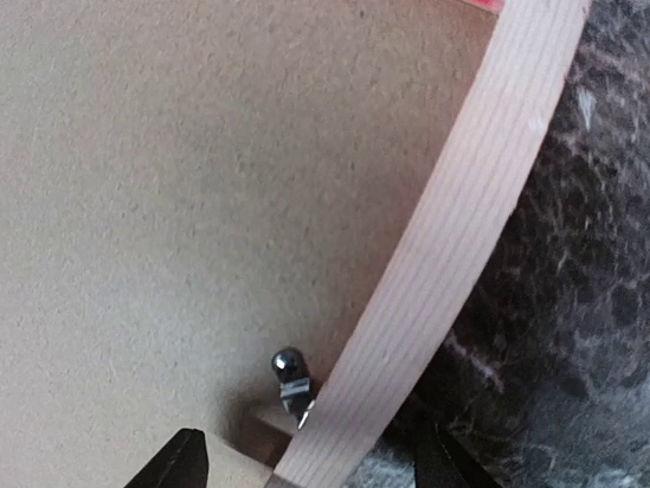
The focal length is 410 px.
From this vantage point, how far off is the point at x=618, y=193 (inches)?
3.0

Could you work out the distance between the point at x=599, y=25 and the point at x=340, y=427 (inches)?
4.4

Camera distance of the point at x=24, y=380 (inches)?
4.9

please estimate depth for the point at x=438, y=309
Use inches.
3.0

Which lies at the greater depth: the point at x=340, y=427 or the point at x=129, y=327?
point at x=129, y=327

